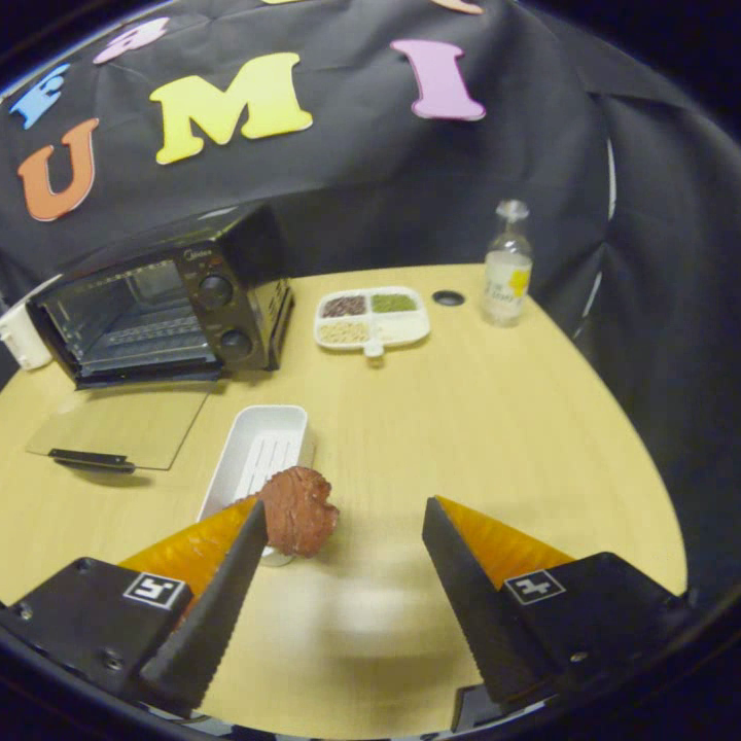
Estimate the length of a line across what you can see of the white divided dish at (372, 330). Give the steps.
Physical size ≈ 15.9 cm
Opposite edges: (314, 327), (427, 317)
Apparent size = √((427 - 314)² + (327 - 317)²) = 113 px
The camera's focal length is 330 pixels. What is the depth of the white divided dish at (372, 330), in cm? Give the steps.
Distance = focal length · physical size / apparent size = 330 · 15.9 / 113 = 46.4 cm
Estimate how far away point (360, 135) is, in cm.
48.6
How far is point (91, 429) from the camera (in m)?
0.360
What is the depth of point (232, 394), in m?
0.393
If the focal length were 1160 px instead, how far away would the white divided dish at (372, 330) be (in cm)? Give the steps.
Distance = focal length · physical size / apparent size = 1160 · 15.9 / 113 = 163.2 cm
